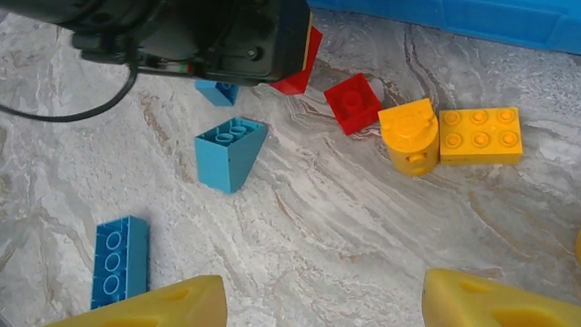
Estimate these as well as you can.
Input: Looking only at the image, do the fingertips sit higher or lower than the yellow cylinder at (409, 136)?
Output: lower
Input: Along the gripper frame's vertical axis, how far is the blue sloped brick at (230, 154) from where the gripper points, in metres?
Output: 0.053 metres down
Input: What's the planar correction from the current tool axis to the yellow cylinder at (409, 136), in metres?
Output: 0.052 metres right, then 0.021 metres down
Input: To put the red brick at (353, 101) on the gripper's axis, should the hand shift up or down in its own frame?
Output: down
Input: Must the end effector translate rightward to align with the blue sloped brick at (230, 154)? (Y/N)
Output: N
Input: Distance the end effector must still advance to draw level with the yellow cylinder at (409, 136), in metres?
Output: 0.137 metres
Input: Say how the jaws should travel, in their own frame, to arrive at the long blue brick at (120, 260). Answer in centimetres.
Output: 14.5 centimetres left, then 12.4 centimetres down, then 14.8 centimetres forward
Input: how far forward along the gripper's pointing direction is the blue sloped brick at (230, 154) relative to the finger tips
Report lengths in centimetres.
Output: 17.8 centimetres
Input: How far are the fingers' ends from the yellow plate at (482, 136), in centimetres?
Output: 18.1 centimetres
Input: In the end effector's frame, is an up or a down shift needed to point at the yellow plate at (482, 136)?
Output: down
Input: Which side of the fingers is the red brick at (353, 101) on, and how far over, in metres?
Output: 0.024 metres right
